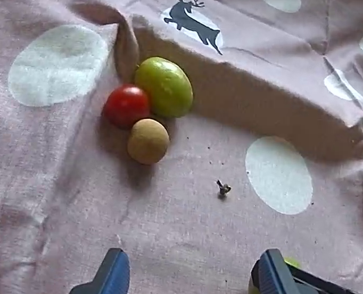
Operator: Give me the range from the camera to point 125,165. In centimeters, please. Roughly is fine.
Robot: 20
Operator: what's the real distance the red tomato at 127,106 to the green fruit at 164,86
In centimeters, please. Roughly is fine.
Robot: 3
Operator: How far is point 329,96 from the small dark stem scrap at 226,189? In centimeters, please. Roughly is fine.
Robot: 19
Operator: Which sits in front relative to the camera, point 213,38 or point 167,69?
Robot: point 167,69
